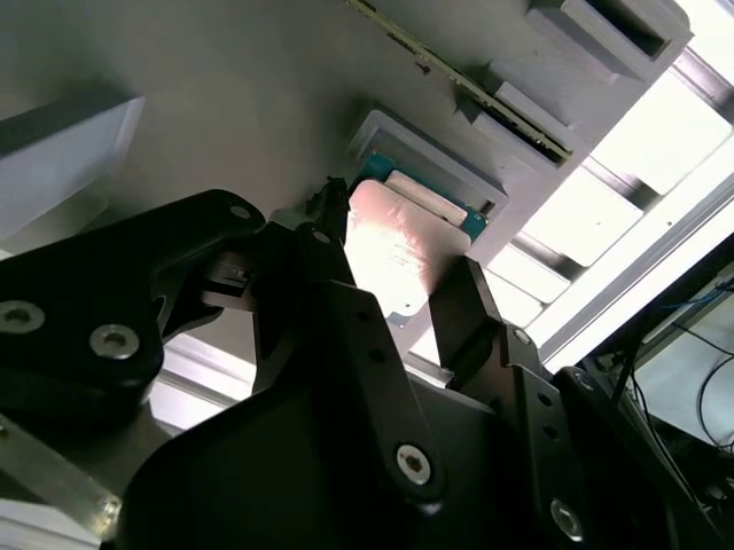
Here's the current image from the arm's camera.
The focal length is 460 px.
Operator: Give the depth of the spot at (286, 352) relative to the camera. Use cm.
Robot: The spot at (286, 352) sits about 9.4 cm away.
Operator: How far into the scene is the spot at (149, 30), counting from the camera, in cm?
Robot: Maybe 14.4 cm.
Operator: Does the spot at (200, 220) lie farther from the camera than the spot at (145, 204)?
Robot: no
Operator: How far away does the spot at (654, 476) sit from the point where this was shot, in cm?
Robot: Somewhere near 8.7 cm.
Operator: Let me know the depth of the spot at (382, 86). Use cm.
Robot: The camera is 15.1 cm from the spot at (382, 86).
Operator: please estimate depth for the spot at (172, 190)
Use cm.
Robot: It's 17.3 cm away.
